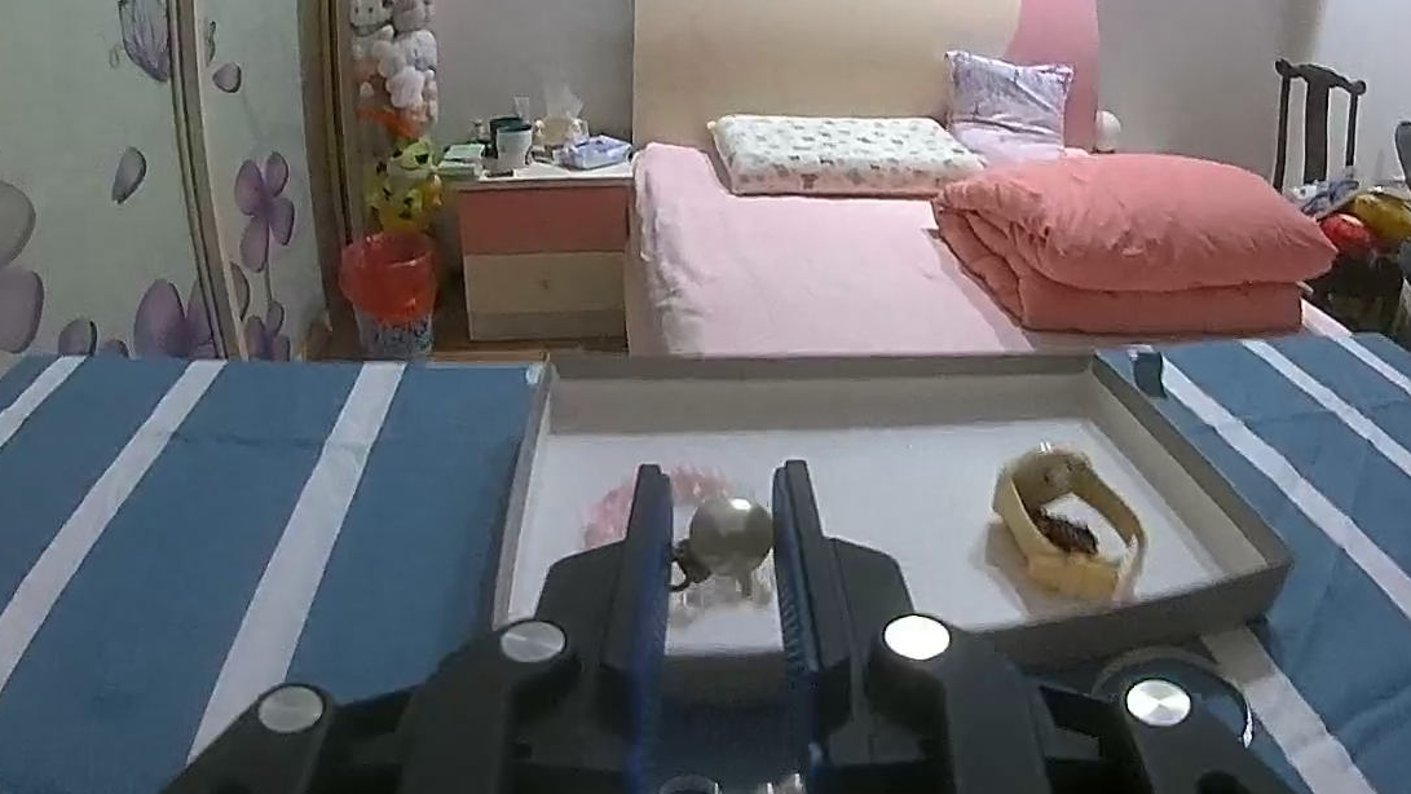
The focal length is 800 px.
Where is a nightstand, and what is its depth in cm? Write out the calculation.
Pixel: (542, 237)
Edge pixels: (540, 164), (545, 339)
Apparent size = sqrt((545 - 540)^2 + (339 - 164)^2) = 175 px
Physical size ≈ 46.4 cm
Depth = focal length * physical size / apparent size = 800 * 46.4 / 175 = 212.1 cm
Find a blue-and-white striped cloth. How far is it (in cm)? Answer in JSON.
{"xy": [140, 546], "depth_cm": 28.3}
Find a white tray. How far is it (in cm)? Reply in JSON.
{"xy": [902, 441], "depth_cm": 41.1}
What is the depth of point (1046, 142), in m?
2.185
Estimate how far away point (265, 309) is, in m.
1.622
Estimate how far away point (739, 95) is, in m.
2.185
